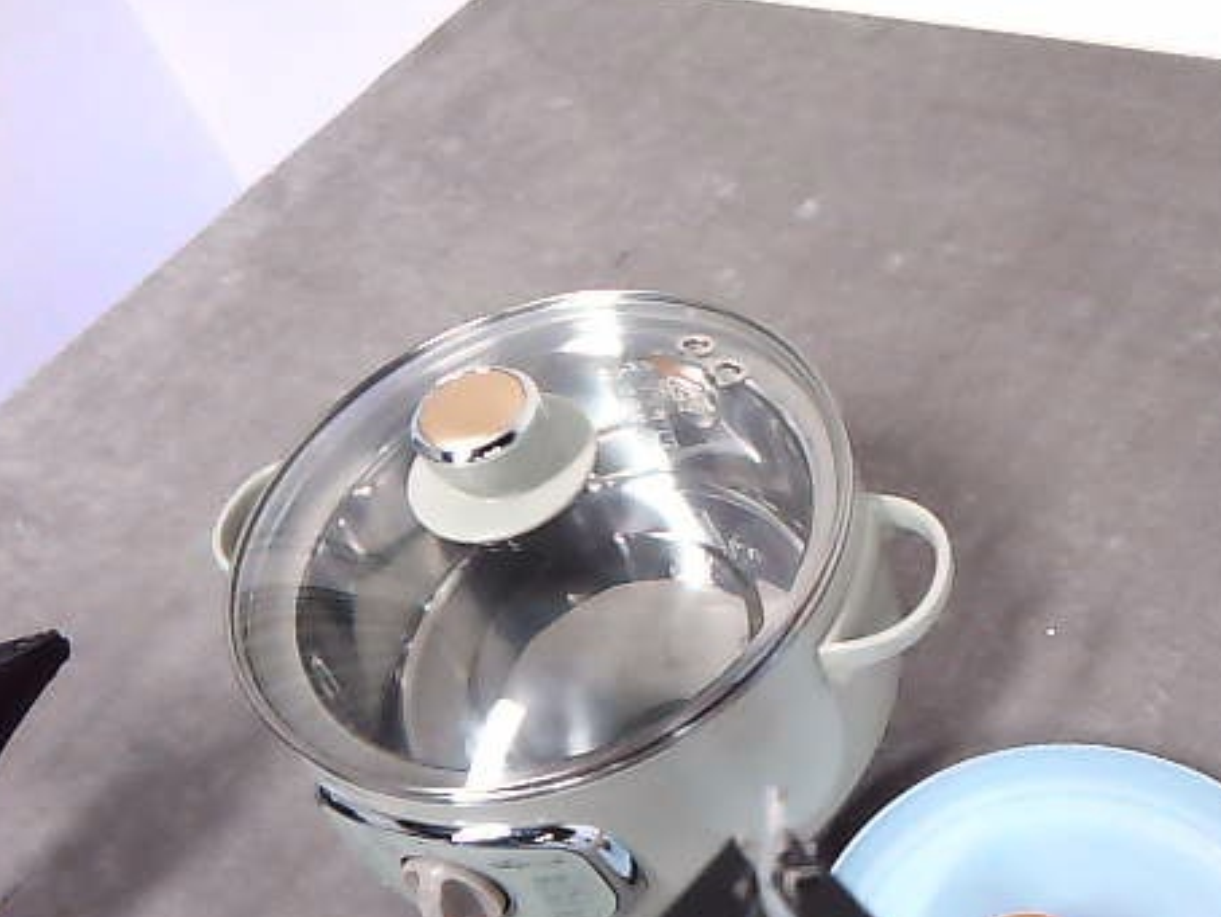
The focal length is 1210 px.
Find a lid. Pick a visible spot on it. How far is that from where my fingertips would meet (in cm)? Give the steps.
Where the fingertips would meet: pixel (765, 864), depth ≈ 13.4 cm
Lid: pixel (496, 471), depth ≈ 42.3 cm
Ahead = object depth - fingertip depth = 42.3 - 13.4 = 28.9 cm
Right of the fingertips ≈ -9.4 cm
Down from the fingertips ≈ -8.1 cm
Distance = √(ahead² + right² + down²) = √(28.9² + (-9.4)² + (-8.1)²) = 31.5 cm
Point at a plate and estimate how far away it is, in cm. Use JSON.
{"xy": [1208, 910], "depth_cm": 44.8}
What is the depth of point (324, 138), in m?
0.92
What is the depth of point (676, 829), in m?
0.43
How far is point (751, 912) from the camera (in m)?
0.11
